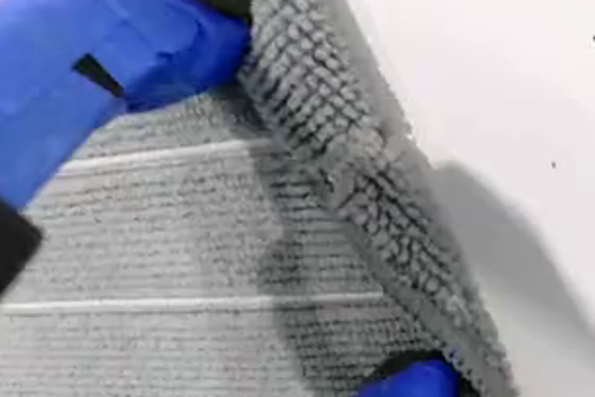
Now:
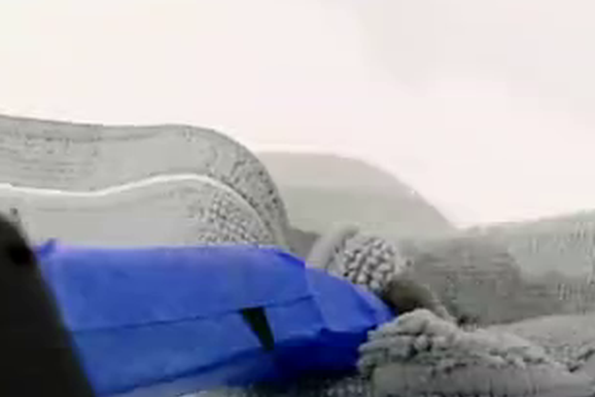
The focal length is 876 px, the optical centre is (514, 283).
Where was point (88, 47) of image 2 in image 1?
out of view
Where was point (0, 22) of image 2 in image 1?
out of view
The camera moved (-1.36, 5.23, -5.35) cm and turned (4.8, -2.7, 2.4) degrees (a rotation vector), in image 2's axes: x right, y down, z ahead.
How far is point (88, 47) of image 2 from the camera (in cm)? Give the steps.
In image 1: out of view, so can't triangulate
Estimated depth ≈ 23.1 cm
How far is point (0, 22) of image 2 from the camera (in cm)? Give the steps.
In image 1: out of view, so can't triangulate
Estimated depth ≈ 24.2 cm
